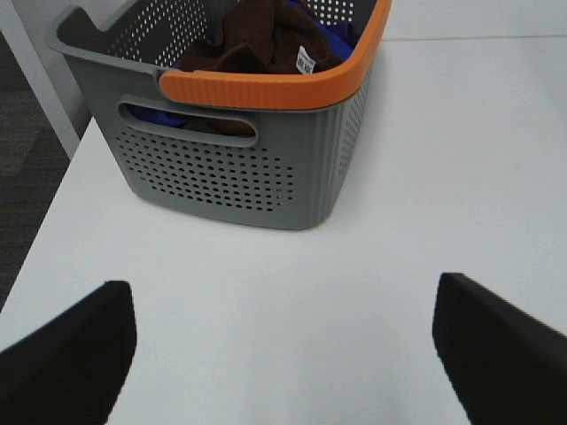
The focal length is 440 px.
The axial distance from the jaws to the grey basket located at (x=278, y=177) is 0.263m.
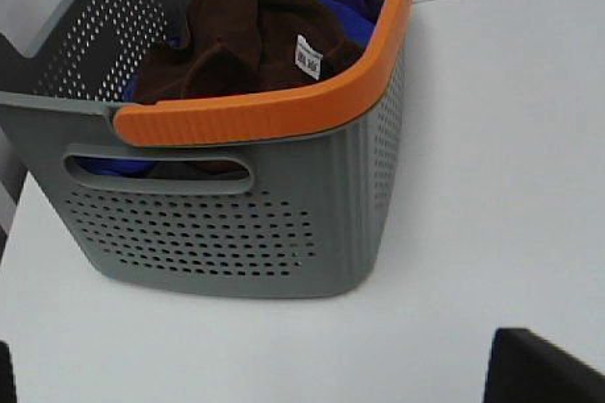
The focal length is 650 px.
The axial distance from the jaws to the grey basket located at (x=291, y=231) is 0.277m.
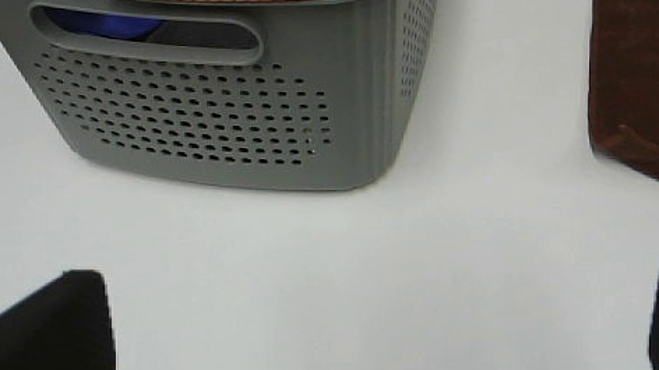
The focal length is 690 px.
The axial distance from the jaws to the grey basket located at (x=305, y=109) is 0.260m.
